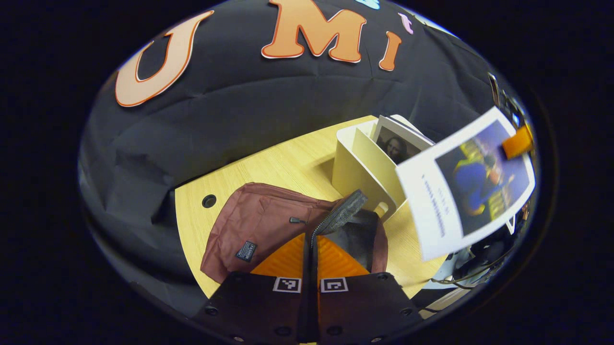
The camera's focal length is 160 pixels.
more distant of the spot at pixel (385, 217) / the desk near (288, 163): The desk near (288, 163).
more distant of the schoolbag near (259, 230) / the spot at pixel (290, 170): The spot at pixel (290, 170).
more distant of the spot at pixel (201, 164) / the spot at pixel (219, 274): The spot at pixel (201, 164).
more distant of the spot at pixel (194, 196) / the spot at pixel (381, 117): The spot at pixel (194, 196).
